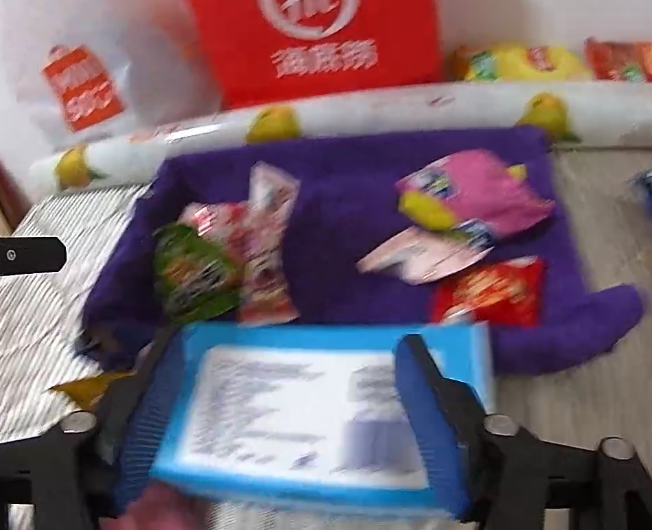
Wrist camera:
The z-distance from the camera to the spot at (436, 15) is three hundred twenty-one millimetres.
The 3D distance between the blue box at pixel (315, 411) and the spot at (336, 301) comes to one hundred fifteen millimetres.
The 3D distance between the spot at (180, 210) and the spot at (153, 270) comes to seventy-one millimetres.
